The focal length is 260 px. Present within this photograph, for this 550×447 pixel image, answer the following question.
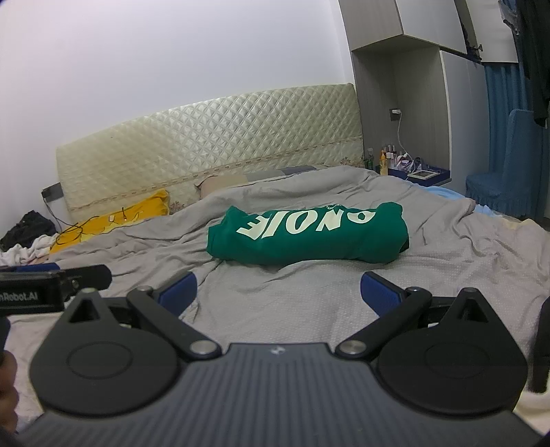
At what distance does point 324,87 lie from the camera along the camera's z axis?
1327 millimetres

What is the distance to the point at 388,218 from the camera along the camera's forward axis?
53.7 centimetres

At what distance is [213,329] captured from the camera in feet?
1.548

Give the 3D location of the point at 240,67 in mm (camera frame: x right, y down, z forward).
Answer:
(-222, -830, 1241)

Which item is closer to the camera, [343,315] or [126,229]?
[343,315]

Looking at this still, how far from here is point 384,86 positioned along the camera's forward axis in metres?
1.466

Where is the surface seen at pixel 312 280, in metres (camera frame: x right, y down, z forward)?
(0.068, 0.138, 0.520)

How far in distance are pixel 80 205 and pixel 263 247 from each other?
1.129 metres

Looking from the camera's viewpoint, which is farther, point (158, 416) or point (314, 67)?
point (314, 67)

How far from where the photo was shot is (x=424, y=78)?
124.4 centimetres

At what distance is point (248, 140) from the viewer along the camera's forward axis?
4.147 ft

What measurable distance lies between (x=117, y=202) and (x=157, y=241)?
19.92 inches

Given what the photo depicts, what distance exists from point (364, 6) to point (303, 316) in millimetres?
1645

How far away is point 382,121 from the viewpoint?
152.9 cm

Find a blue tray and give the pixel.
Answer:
(427, 181)

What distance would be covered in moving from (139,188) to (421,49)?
184.9 centimetres

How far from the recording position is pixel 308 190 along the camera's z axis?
101.1cm

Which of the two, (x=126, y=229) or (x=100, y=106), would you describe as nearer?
(x=126, y=229)
